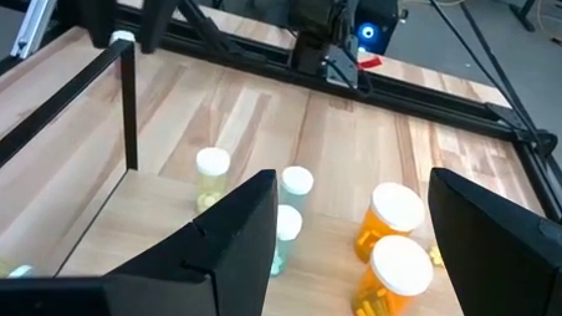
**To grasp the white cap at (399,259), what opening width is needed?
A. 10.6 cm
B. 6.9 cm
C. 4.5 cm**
C. 4.5 cm

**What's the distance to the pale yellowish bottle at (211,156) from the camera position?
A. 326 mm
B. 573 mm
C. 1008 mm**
A. 326 mm

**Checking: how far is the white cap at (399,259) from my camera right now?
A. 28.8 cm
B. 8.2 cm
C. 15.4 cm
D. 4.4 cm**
A. 28.8 cm

